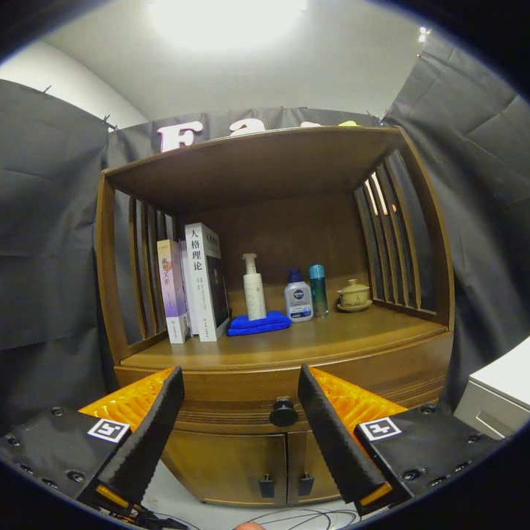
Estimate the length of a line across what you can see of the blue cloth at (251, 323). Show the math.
True size: about 12.6 cm
Opposite edges: (229, 327), (289, 318)
Size in pixels = sqrt((289 - 229)^2 + (327 - 318)^2) = 61 px
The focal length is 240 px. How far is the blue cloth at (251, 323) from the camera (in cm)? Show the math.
Distance = focal length * true size / size in pixels = 240 * 12.6 / 61 = 49.6 cm
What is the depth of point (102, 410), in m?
0.08
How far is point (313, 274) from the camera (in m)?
0.55
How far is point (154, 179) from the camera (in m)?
0.42
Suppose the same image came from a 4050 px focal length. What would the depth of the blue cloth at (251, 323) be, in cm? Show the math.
Distance = focal length * true size / size in pixels = 4050 * 12.6 / 61 = 836.6 cm
